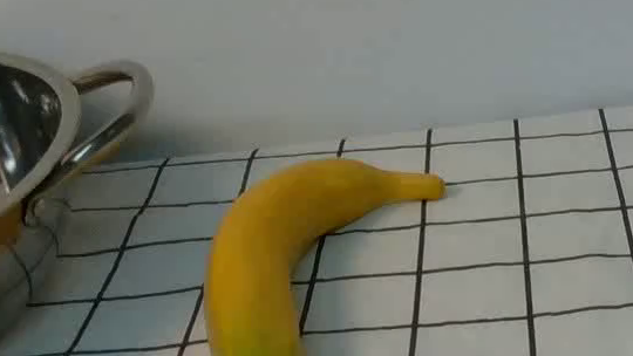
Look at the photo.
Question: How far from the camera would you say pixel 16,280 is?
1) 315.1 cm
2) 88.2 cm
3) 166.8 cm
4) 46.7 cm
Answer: 4)

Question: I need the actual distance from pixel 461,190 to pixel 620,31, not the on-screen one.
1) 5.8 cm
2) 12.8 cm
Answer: 2)

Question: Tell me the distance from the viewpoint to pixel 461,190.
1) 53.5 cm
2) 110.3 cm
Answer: 1)

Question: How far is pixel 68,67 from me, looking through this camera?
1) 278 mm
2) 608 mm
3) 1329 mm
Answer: 2)

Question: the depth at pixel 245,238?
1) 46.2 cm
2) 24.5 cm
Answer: 1)

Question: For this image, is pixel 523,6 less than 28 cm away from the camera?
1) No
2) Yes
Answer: 1)

